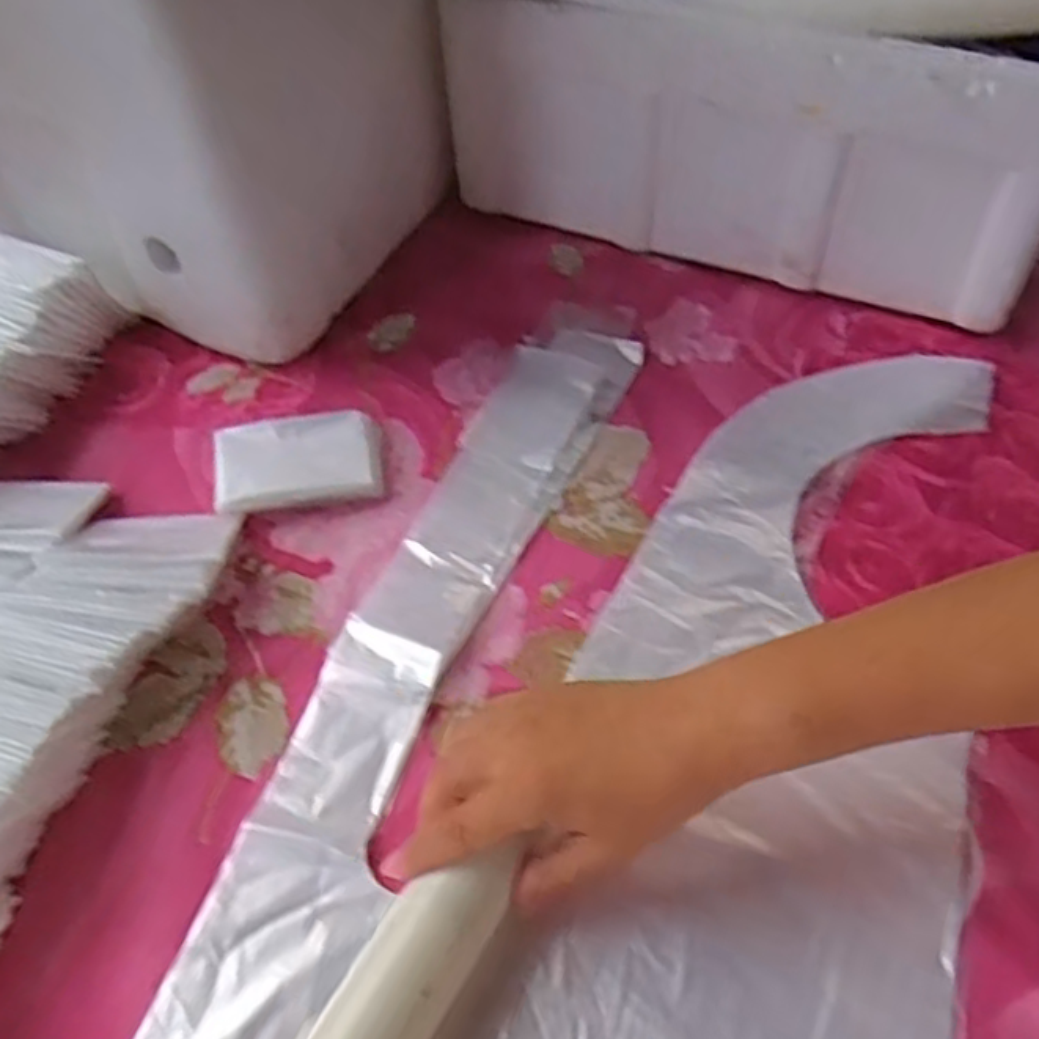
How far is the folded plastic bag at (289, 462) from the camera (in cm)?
52.4
